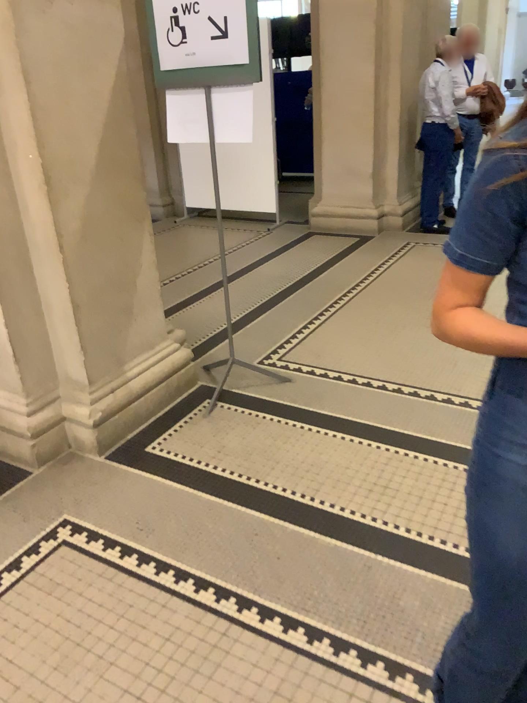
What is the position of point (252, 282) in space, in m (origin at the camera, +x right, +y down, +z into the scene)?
(-0.09, -0.51, 4.50)

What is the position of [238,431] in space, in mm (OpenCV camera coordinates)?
(-118, 373, 2682)

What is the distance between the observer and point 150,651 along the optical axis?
1646 millimetres

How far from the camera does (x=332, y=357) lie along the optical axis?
3.29 metres

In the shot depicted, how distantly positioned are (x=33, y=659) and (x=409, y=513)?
1.28 meters

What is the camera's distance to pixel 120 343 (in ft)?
8.77

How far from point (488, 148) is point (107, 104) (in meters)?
1.90

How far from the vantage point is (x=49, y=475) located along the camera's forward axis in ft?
8.04

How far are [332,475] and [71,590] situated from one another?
1038 millimetres

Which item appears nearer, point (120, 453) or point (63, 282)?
point (63, 282)

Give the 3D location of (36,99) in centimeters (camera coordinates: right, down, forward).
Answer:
(-81, -88, 207)

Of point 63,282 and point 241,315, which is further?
point 241,315

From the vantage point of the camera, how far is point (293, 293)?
4.25m

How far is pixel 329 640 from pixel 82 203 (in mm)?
1793

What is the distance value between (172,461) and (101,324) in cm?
66

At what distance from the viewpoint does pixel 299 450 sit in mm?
2514

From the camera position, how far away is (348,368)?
124 inches

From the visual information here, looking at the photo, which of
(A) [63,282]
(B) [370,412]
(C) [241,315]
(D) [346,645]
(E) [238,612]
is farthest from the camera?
(C) [241,315]

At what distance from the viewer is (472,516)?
3.32 feet

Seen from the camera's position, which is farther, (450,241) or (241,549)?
(241,549)

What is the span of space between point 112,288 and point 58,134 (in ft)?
2.18

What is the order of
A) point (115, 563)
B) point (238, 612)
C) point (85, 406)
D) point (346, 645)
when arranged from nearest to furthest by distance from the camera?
point (346, 645), point (238, 612), point (115, 563), point (85, 406)

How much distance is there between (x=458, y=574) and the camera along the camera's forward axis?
1.81m
